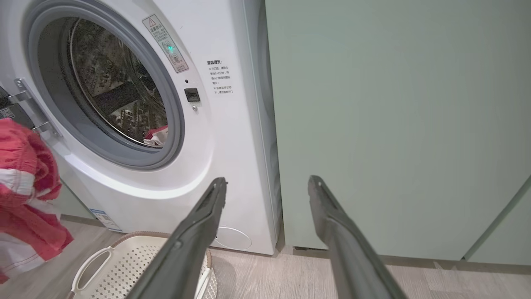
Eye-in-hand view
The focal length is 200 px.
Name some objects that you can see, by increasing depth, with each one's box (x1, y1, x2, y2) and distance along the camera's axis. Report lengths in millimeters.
light green cabinet: [266, 0, 531, 260], 276 mm
white laundry basket: [68, 231, 217, 299], 544 mm
red and white garment: [144, 125, 168, 146], 548 mm
light green cabinet: [53, 182, 95, 219], 649 mm
white washing machine: [0, 0, 281, 255], 709 mm

